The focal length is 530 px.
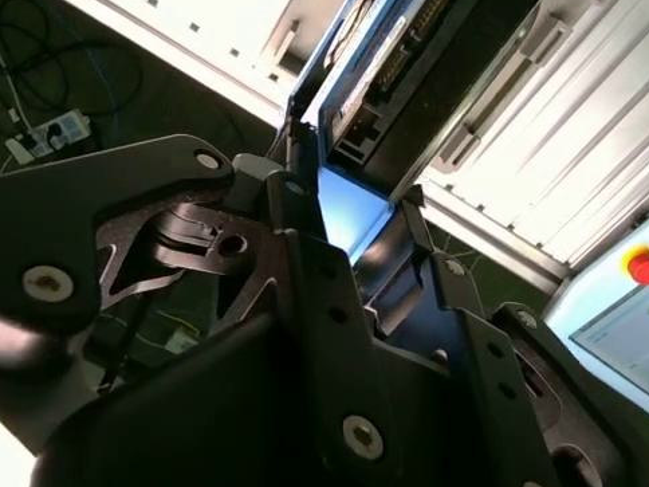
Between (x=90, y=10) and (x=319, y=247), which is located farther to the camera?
(x=90, y=10)

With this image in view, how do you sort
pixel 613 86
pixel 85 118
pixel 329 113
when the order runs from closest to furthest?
pixel 329 113
pixel 613 86
pixel 85 118

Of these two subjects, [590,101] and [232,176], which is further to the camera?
[590,101]

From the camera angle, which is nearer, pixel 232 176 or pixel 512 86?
pixel 232 176

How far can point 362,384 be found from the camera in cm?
7.6

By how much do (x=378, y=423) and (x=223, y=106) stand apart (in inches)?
52.25

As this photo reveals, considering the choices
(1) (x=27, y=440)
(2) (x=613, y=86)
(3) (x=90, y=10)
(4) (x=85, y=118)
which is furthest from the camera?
(4) (x=85, y=118)

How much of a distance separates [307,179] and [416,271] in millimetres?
34

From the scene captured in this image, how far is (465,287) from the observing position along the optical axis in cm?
12.0

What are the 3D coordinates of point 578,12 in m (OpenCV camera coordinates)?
(0.201, -0.183, 0.419)

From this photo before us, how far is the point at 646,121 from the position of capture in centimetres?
48.2

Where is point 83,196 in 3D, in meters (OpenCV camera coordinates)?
(-0.038, -0.007, 0.082)

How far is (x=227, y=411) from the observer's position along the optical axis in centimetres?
6.8

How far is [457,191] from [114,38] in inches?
41.32

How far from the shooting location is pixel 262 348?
0.080m

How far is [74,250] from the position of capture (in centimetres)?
7.3

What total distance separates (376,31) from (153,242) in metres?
0.083

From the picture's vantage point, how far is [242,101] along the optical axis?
476 mm

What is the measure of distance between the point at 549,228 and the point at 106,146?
117.6cm

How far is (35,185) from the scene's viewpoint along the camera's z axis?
0.078 m

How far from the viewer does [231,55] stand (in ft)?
1.493

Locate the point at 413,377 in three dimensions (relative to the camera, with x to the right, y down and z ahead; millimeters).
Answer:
(15, 23, 91)

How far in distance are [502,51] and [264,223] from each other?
7.2 cm
